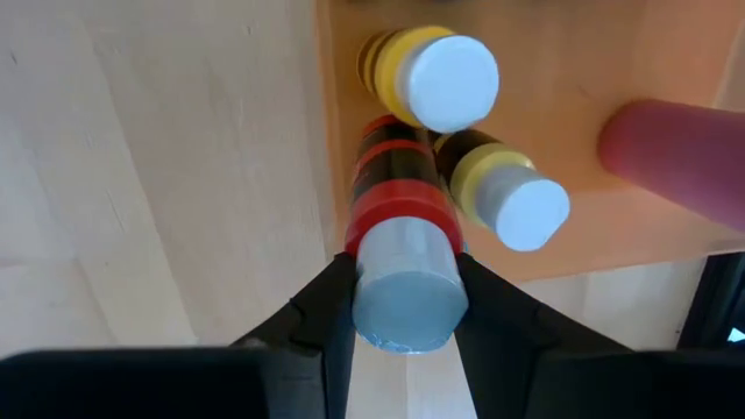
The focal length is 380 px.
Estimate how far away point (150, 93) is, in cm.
18.6
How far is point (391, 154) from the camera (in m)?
0.13
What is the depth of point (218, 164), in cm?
20.5
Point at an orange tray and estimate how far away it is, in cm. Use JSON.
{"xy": [590, 54], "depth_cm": 21.1}
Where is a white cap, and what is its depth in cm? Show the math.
Pixel: (410, 306)
Opposite edges: (410, 217), (410, 353)
Size in pixels = 353 - 217 = 136 px
Actual size ≈ 3.4 cm
Distance = focal length × actual size / size in pixels = 380 × 3.4 / 136 = 9.5 cm
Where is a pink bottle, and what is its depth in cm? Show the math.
Pixel: (671, 146)
Opposite edges: (669, 199), (684, 105)
Size in pixels = √((684 - 669)² + (199 - 105)²) = 95 px
Actual size ≈ 5.1 cm
Distance = focal length × actual size / size in pixels = 380 × 5.1 / 95 = 20.4 cm
